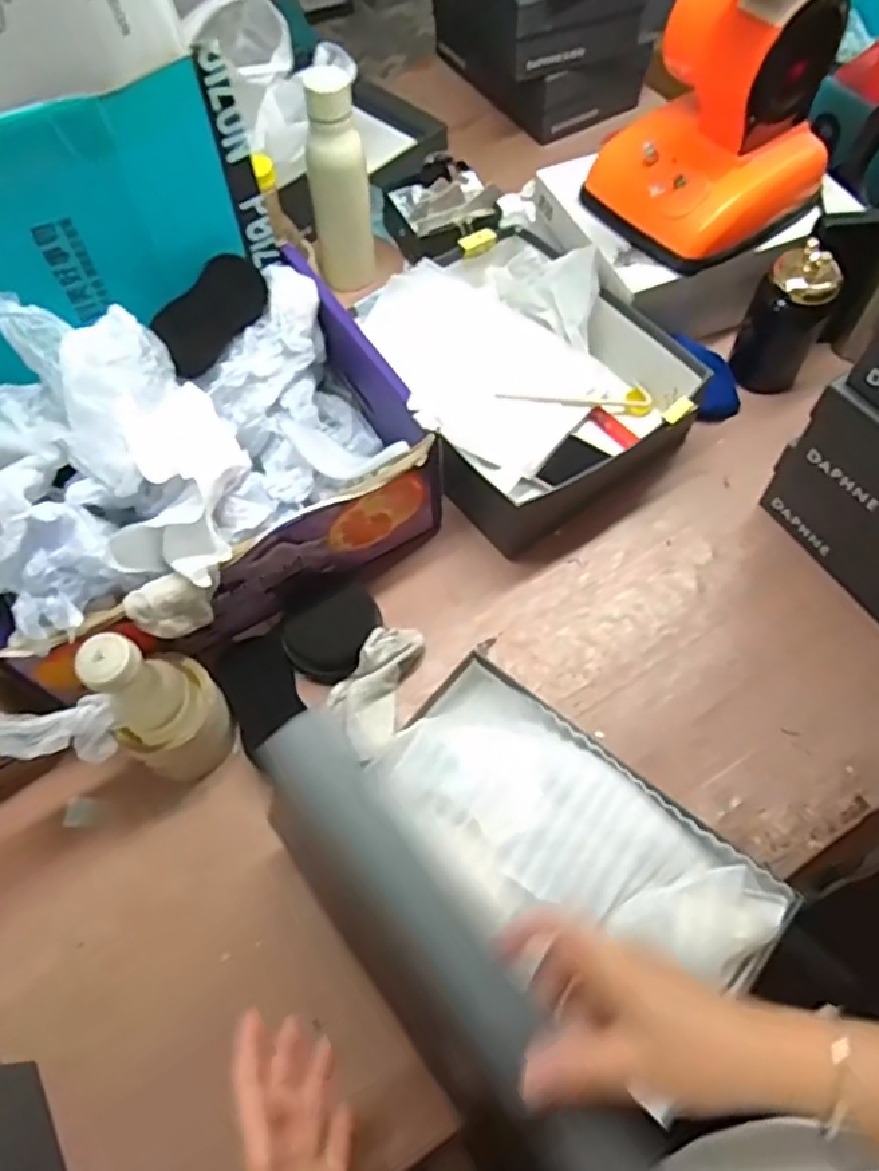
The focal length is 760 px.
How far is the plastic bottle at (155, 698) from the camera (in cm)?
59.8
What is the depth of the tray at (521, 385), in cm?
81.0
